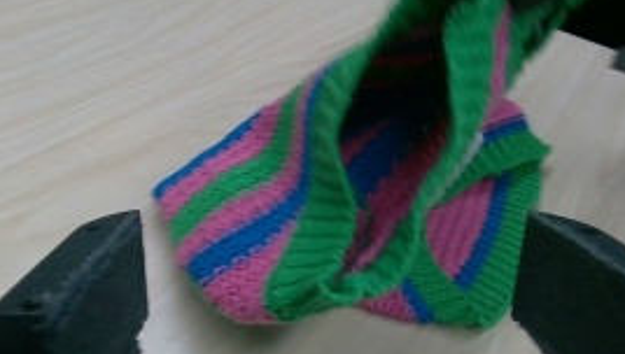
From the camera's point of view, which is nearer: point (264, 287) or point (234, 45)? Answer: point (264, 287)
From the camera's point of view, which is nearer: point (220, 252) or point (71, 85)? Answer: point (220, 252)
From the camera's point of view, which is nearer: point (190, 299) or point (299, 15)? Answer: point (190, 299)
